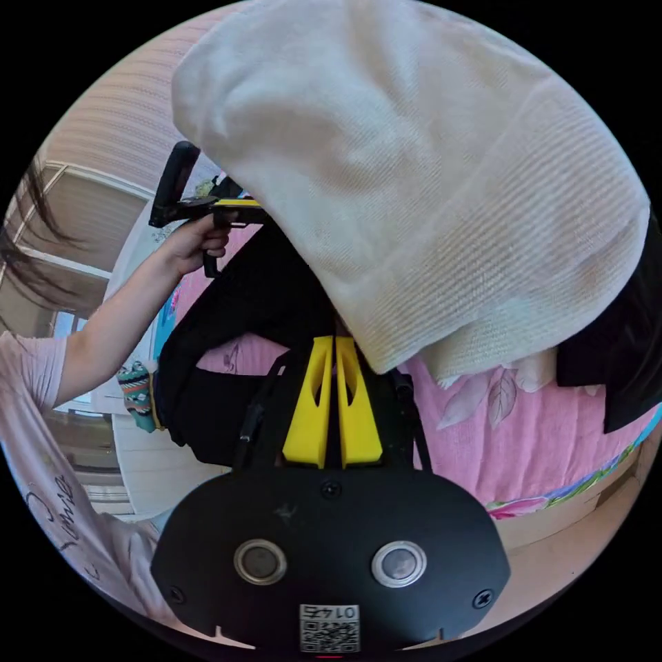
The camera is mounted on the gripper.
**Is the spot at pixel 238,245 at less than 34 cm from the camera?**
nope

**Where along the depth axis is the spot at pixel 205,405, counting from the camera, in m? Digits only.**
0.480

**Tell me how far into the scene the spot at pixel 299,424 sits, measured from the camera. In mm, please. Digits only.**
68

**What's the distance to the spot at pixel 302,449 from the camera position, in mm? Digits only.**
59

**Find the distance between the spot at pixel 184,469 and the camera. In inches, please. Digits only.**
49.3

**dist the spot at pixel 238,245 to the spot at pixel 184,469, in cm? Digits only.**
204.1

